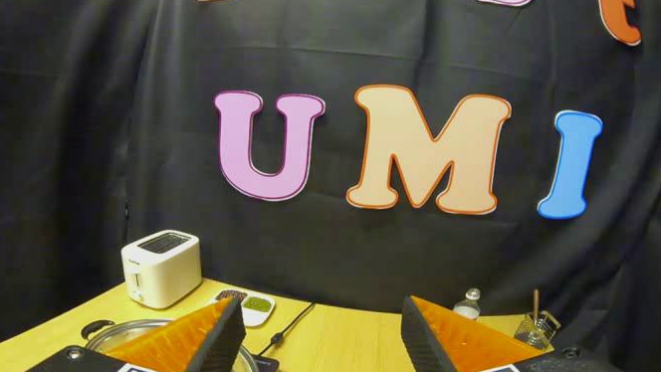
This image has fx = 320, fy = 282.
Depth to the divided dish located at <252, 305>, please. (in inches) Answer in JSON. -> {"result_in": 30.3}
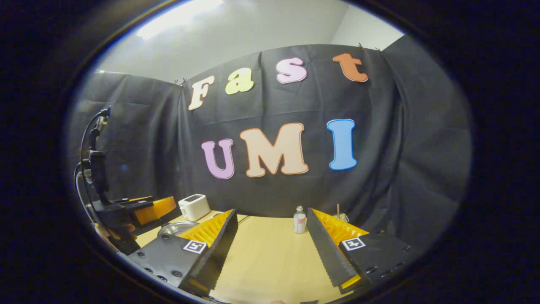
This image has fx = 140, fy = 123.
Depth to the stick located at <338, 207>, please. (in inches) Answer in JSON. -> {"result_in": 24.9}
